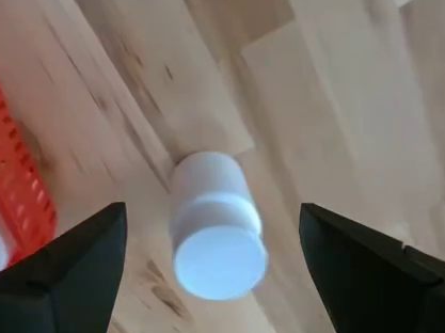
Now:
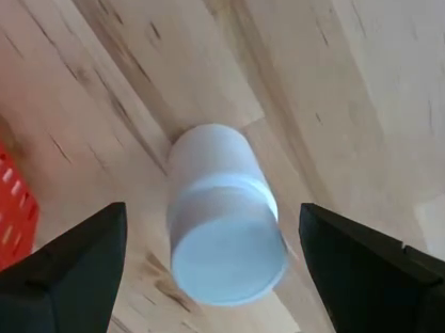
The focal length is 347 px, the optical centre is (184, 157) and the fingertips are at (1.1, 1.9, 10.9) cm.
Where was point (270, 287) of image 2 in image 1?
[250, 288]
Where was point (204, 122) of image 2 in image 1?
[204, 149]
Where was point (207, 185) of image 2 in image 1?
[204, 200]
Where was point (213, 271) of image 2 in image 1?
[207, 269]
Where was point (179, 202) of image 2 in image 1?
[180, 214]
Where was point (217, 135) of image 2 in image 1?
[214, 160]
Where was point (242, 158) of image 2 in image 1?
[234, 180]
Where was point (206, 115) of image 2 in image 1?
[206, 144]
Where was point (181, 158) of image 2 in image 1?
[183, 177]
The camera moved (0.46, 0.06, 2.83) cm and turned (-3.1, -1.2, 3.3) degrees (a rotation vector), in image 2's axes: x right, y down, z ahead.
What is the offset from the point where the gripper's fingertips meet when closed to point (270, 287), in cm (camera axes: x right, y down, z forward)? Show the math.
Match in image 1: (250, 288)
Lens distortion: small
Corrected for the turn = (250, 288) rotated by (3.1, 1.2, -3.3) degrees = (263, 263)
Parallax in y = 263 - 287 = -24 px
Pixels from centre = 263 - 157 = 106 px
Depth = (focal length · move down - pixels from centre · move ahead) / parallax = (347 · 0.06 - 106 · 2.83) / (-24) = (20.82 - 299.98) / (-24) = -279.16 / (-24) = 11.6 cm
Right of the camera = (x - centre x) · depth / focal length = (270 - 184) · 11.6 / 347 = 2.9 cm
Down from the camera = (y - centre y) · depth / focal length = (287 - 157) · 11.6 / 347 = 4.3 cm
Offset = (right, down, depth) - fingertips = (2.9, 4.3, 11.6) - (1.1, 1.9, 10.9) = (1.8, 2.4, 0.7) cm
Would the fingertips close on that exact spot? no
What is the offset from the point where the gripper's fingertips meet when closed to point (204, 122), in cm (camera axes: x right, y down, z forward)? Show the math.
Match in image 1: (204, 149)
Lens distortion: small
Corrected for the turn = (204, 149) rotated by (3.1, 1.2, -3.3) degrees = (210, 129)
Parallax in y = 129 - 122 = 7 px, too small to triangulate
Depth by eye ≈ 15.9 cm
Right of the camera = (x - centre x) · depth / focal length = (204 - 184) · 15.9 / 347 = 0.9 cm
Down from the camera = (y - centre y) · depth / focal length = (122 - 157) · 15.9 / 347 = -1.6 cm
Offset = (right, down, depth) - fingertips = (0.9, -1.6, 15.9) - (1.1, 1.9, 10.9) = (-0.2, -3.5, 5.0) cm
Would the fingertips close on that exact spot? no
